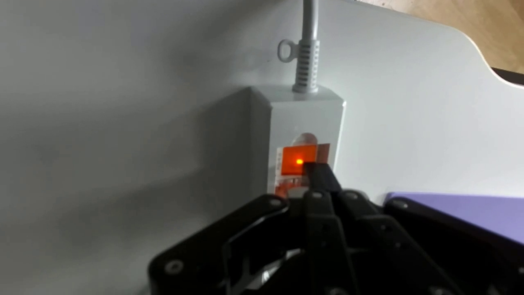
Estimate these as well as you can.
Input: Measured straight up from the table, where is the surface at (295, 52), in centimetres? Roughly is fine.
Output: about 2 cm
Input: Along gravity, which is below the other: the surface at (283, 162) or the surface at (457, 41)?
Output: the surface at (457, 41)
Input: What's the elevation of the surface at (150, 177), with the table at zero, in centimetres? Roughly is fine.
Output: about 0 cm
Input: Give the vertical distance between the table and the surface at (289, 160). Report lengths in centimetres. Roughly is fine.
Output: about 4 cm
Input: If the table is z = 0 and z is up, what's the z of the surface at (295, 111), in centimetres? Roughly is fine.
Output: about 4 cm
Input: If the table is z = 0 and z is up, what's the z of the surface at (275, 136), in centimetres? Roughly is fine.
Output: about 4 cm
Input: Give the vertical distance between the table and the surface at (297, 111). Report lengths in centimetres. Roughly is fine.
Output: about 4 cm
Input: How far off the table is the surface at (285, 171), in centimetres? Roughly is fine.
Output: about 4 cm
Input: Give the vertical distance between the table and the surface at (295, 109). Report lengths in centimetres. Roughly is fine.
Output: about 4 cm
